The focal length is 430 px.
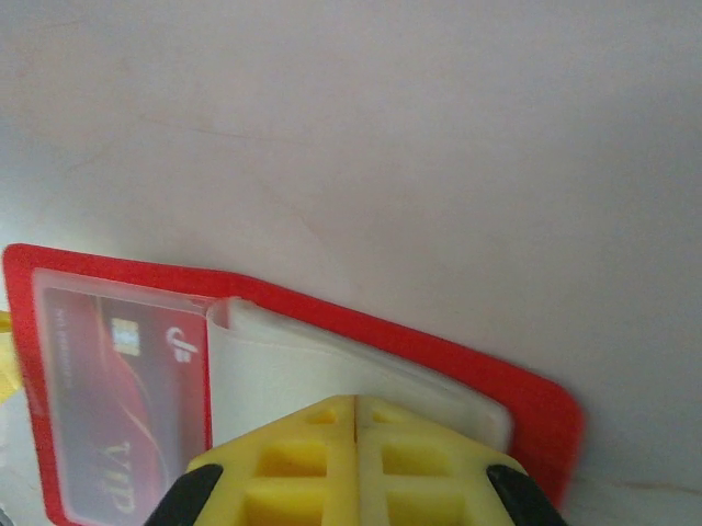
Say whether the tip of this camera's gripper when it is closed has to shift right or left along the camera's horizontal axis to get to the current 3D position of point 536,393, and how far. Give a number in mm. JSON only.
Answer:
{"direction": "right", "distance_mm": 32}

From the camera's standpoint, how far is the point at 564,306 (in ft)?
0.241

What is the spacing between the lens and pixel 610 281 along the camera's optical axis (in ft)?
0.226

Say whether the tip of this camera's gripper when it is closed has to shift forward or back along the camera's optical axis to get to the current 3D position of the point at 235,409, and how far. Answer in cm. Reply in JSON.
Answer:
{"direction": "forward", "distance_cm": 2.1}

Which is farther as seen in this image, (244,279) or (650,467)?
(244,279)

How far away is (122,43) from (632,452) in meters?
0.160

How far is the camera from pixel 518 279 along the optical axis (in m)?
0.077

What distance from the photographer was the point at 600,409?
2.88 inches

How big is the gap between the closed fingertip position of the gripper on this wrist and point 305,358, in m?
0.018

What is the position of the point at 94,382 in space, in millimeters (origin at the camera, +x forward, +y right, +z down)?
(132, -79, 37)

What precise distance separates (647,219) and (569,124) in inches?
0.74

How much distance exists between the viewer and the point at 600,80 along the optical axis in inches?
2.55

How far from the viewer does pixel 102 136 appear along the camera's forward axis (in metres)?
0.141

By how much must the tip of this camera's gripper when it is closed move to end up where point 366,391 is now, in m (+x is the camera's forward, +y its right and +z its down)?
(0.001, 0.003, -0.005)

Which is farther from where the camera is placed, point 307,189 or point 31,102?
point 31,102

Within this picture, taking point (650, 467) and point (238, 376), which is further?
point (238, 376)

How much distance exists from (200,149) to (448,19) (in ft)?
0.236

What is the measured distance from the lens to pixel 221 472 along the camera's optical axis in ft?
0.203

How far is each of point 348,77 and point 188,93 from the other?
0.051 meters

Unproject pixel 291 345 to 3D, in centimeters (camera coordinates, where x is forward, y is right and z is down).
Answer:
(10.2, -1.4, 2.0)

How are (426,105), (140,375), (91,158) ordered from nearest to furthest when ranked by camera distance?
(426,105)
(140,375)
(91,158)

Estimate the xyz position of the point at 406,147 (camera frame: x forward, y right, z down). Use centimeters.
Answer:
(8.4, 1.1, -2.3)

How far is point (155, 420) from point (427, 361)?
89 millimetres

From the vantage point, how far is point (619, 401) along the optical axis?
7.1 cm

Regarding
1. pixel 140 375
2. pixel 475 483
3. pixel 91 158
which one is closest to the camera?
pixel 475 483

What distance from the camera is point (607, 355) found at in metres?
0.071

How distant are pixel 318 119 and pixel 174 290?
0.061 metres
